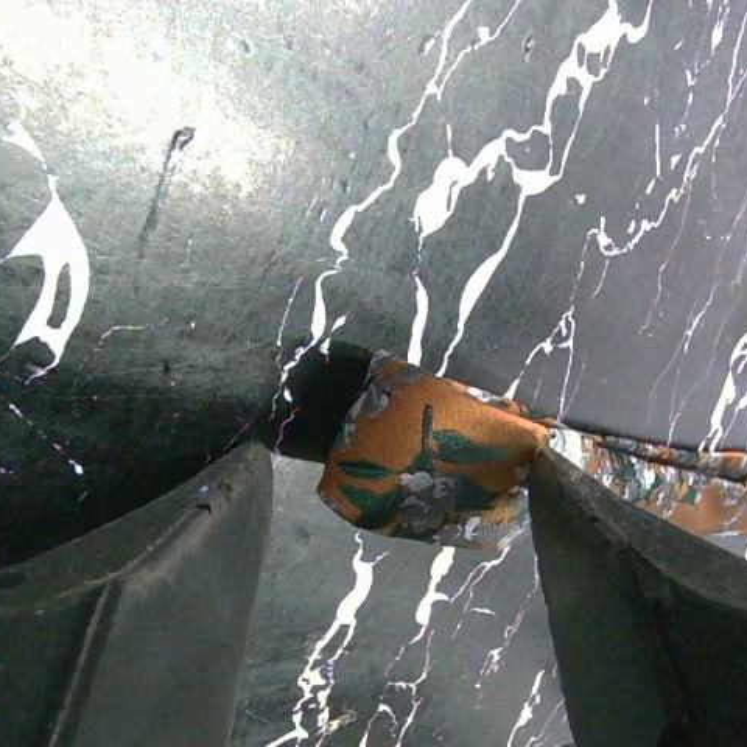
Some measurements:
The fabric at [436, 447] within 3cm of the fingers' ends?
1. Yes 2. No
1. Yes

